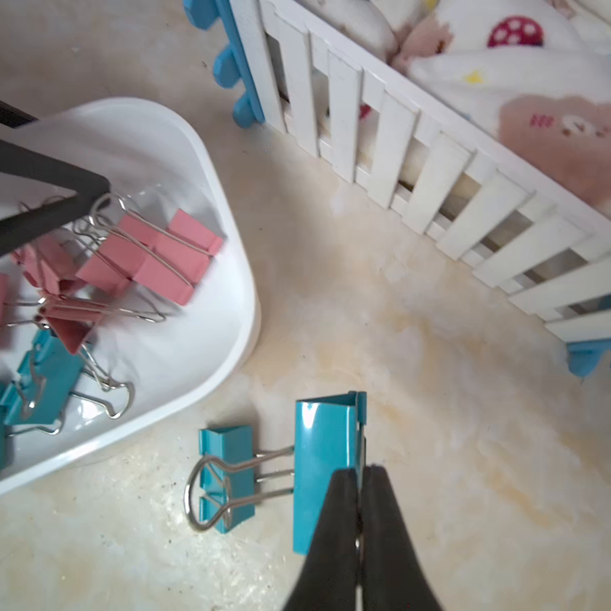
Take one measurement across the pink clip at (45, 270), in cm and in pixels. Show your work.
Real size ≈ 3.0 cm
Edges: (29, 281), (69, 254)
Size in pixels = √((69 − 29)² + (281 − 254)²) = 48 px
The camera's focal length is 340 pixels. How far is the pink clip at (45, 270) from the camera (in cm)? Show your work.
Distance = focal length × real size ÷ size in pixels = 340 × 3.0 ÷ 48 = 21.2 cm
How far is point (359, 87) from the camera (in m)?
0.170
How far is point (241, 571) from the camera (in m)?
0.211
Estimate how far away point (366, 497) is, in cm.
8.5
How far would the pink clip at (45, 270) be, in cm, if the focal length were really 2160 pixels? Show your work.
Distance = focal length × real size ÷ size in pixels = 2160 × 3.0 ÷ 48 = 135.0 cm
